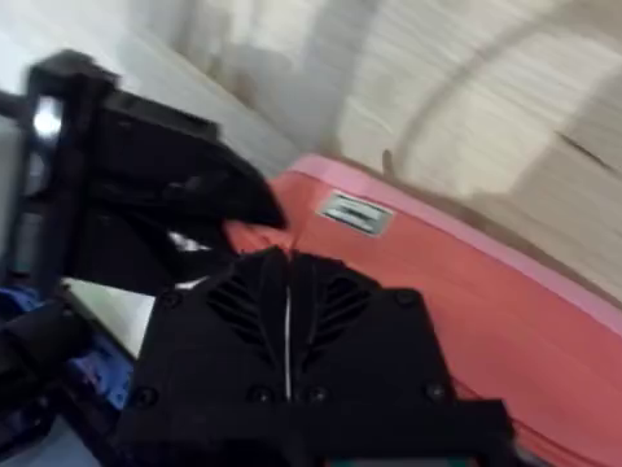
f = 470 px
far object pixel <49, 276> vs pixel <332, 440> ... pixel <49, 276>
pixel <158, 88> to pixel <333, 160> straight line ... 150 mm
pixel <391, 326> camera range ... 137 mm
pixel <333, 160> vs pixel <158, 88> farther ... pixel <158, 88>
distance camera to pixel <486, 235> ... 271 mm
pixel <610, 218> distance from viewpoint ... 242 mm
